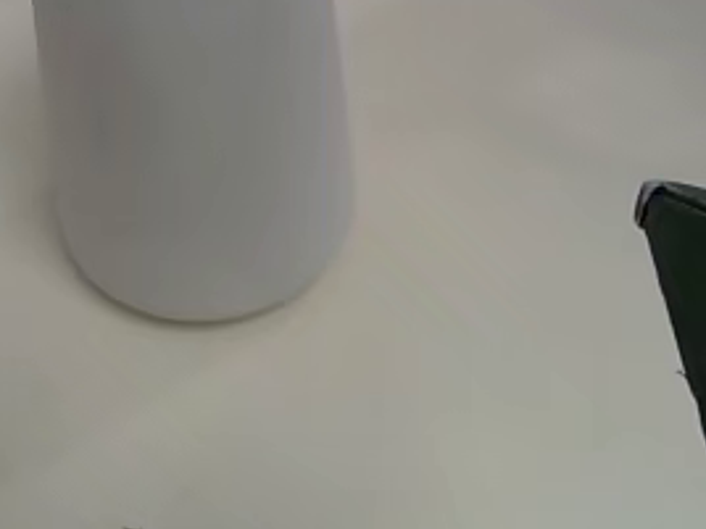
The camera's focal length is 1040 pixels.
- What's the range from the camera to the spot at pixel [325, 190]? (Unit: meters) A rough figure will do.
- 0.26 metres
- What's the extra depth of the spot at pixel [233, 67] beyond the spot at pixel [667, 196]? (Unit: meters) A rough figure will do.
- 0.11 metres
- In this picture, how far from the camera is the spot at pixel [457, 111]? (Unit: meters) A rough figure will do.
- 0.31 metres
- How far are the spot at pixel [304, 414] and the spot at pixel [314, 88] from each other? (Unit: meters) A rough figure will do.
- 0.08 metres
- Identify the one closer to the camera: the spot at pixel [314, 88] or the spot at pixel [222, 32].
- The spot at pixel [222, 32]
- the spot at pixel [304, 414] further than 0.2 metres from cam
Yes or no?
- Yes
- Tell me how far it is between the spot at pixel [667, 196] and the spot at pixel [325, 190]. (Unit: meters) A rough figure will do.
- 0.16 metres
